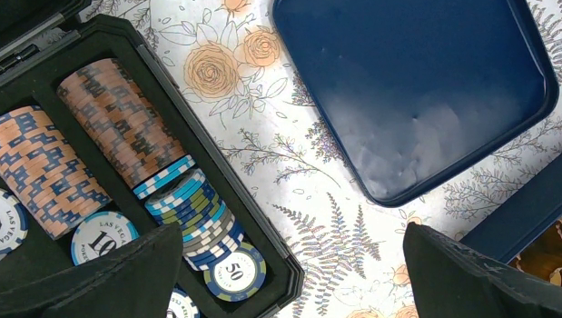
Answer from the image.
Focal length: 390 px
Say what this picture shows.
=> The picture shows a case of poker chips and a dark blue tray or lid on a floral-patterned surface, seen between two dark gripper fingers.
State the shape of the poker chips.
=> The poker chips are round, flat discs.
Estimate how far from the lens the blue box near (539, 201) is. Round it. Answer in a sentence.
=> The depth is 29 centimeters.
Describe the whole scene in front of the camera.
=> An open black case holding rows of poker chips sits on the left, on a white surface printed with flowers and ferns. A dark blue, shallow tray or lid lies at the upper right, and part of another dark blue object shows at the right edge. Two dark gripper fingers reach in from the bottom corners.
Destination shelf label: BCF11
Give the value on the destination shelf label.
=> The destination shelf label is BCF11.
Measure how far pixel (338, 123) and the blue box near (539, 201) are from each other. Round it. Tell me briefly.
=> Around 17 centimeters, point to point.
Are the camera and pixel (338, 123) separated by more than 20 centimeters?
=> yep
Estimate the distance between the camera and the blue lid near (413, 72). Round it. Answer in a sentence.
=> Its depth is about 31 centimeters.
